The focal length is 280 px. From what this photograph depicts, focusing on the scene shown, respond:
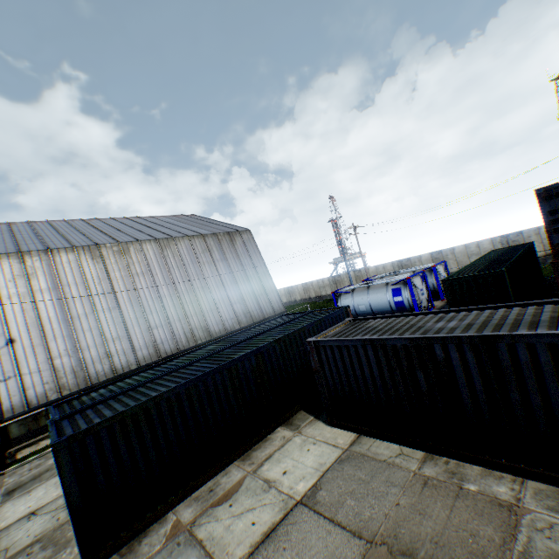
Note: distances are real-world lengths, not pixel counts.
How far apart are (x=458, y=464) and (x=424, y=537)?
208 cm

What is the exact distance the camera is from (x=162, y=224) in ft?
101

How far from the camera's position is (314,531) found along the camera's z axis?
579 centimetres

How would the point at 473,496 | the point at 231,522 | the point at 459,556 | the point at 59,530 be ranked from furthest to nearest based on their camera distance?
the point at 59,530 > the point at 231,522 > the point at 473,496 > the point at 459,556

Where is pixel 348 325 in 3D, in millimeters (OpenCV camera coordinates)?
(2581, 1705, 10391)

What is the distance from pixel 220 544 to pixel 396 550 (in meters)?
3.66

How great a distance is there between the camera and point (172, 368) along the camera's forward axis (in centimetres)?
1148

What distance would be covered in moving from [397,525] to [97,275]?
71.6ft

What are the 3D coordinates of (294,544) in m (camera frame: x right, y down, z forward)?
(0.31, 5.33, 5.62)

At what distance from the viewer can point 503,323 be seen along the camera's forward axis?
6.34 meters

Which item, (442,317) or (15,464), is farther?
(15,464)

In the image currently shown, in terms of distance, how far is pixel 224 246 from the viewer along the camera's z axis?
91.0ft

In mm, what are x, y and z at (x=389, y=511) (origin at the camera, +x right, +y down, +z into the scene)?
(2281, 4787, 5770)

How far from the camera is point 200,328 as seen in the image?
2291cm

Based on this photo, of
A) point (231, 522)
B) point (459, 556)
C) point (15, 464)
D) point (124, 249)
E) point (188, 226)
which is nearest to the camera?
point (459, 556)

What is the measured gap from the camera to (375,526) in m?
5.54

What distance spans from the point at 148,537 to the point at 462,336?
881 centimetres

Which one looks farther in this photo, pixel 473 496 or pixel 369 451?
pixel 369 451

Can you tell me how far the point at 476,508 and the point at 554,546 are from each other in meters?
1.10

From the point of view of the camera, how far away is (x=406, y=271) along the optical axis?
24.8m

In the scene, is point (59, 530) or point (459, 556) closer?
point (459, 556)

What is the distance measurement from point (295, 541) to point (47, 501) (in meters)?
9.46

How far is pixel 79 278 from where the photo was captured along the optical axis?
63.4ft
